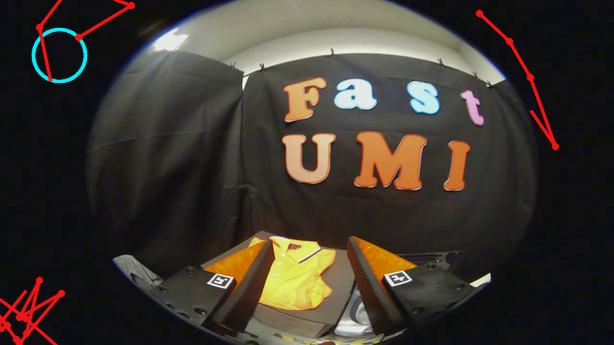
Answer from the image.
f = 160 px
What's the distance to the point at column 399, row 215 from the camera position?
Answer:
0.829 metres
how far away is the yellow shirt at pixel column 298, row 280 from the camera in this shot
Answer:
0.317 metres
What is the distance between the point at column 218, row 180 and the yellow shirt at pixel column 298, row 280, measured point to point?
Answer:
0.963 metres
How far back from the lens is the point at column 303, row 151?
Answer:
1.005 metres
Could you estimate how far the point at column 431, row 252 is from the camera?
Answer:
0.745 metres
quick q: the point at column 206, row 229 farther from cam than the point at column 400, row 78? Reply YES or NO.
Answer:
YES
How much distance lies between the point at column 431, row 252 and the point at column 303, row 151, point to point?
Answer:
1.241 metres
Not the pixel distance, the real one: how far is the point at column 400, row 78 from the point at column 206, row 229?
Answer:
1.777 metres
